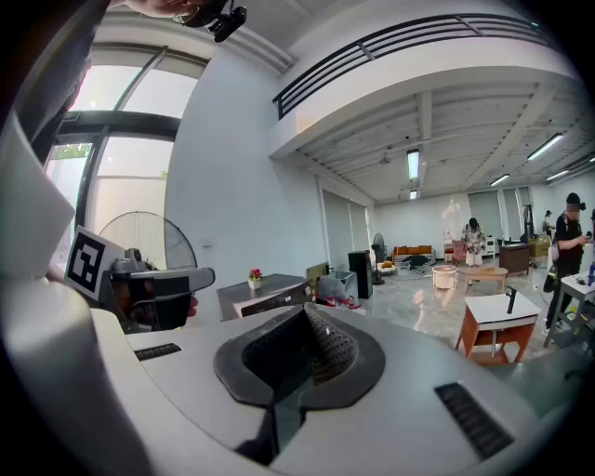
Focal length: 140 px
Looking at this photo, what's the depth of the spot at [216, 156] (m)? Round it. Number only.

1.3

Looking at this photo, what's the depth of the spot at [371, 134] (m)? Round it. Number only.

1.7

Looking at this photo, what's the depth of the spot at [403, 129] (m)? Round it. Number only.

1.5

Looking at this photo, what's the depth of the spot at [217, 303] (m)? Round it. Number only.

1.1

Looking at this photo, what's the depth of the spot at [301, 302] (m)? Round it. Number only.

0.9

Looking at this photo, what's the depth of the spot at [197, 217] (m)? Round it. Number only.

1.1

